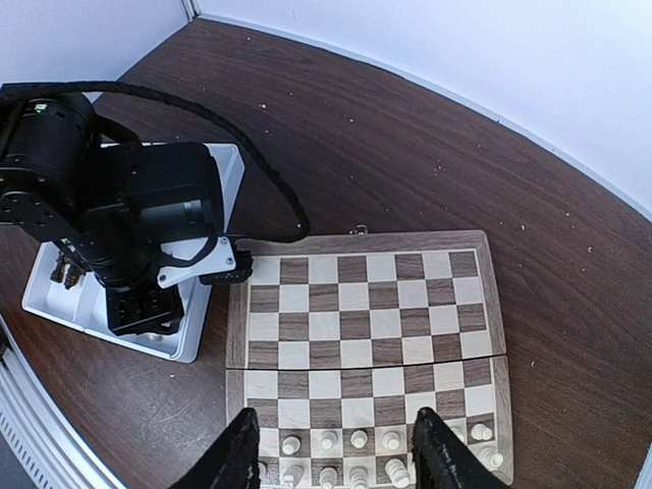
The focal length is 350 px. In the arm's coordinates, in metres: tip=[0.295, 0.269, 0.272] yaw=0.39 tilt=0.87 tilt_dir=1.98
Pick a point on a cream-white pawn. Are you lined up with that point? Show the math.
Cream-white pawn: at (329, 474)
Where the gripper would land if lowered straight down: (343, 408)
Gap right in the picture ≈ -0.014 m
Gap up in the picture ≈ -0.067 m
Picture right, in the arm's axes = (cos(yaw), sin(yaw)) = (cos(0.39), sin(0.39)) = (0.925, 0.380)
Picture up, in the arm's axes = (-sin(yaw), cos(yaw)) = (-0.380, 0.925)
Move = gap right × picture right + gap up × picture up = -0.014 × (0.925, 0.380) + (-0.067) × (-0.380, 0.925) = (0.013, -0.067) m
Goal = tip + move = (0.295, 0.269) + (0.013, -0.067) = (0.308, 0.202) m
Length of the move = √(0.013² + (-0.067)²) = 0.068 m
Lined up (within 0.02 m)? 0.068 ≥ 0.02, so no
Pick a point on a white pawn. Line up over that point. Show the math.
White pawn: at (394, 468)
Where the gripper would land if lowered straight down: (343, 408)
Gap right in the picture ≈ 0.046 m
Gap up in the picture ≈ -0.060 m
Picture right, in the arm's axes = (cos(yaw), sin(yaw)) = (cos(0.39), sin(0.39)) = (0.925, 0.380)
Picture up, in the arm's axes = (-sin(yaw), cos(yaw)) = (-0.380, 0.925)
Move = gap right × picture right + gap up × picture up = 0.046 × (0.925, 0.380) + (-0.060) × (-0.380, 0.925) = (0.065, -0.038) m
Goal = tip + move = (0.295, 0.269) + (0.065, -0.038) = (0.360, 0.231) m
Length of the move = √(0.065² + (-0.038)²) = 0.075 m
Lined up to begin with (within 0.02 m)? 0.075 ≥ 0.02, so no
